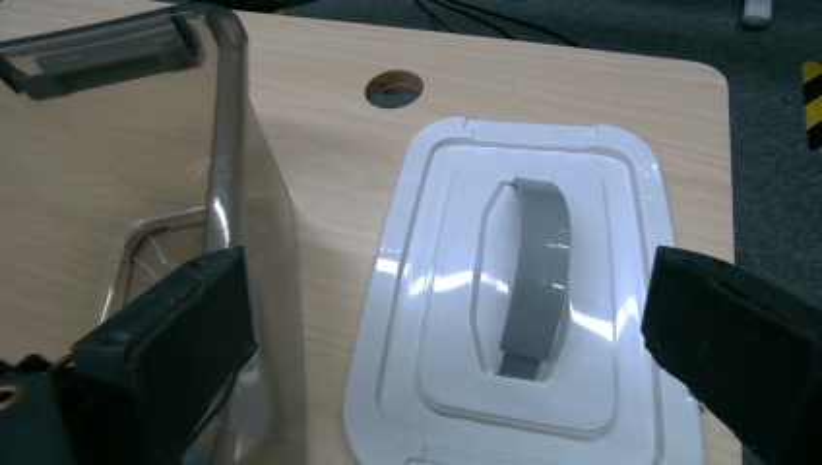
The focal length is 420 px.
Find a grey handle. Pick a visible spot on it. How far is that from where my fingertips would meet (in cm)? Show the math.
Where the fingertips would meet: at (443, 256), depth: about 11.2 cm
Grey handle: at (536, 278), depth: about 20.2 cm
Ahead = object depth - fingertip depth = 20.2 - 11.2 = 9.0 cm
Right of the fingertips: about 5.2 cm
Down from the fingertips: about 1.6 cm
Distance = sqrt(ahead^2 + right^2 + down^2) = sqrt(9.0^2 + 5.2^2 + 1.6^2) = 10.5 cm
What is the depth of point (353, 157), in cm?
31.5
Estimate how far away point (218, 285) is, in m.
0.073
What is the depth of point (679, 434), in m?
0.197
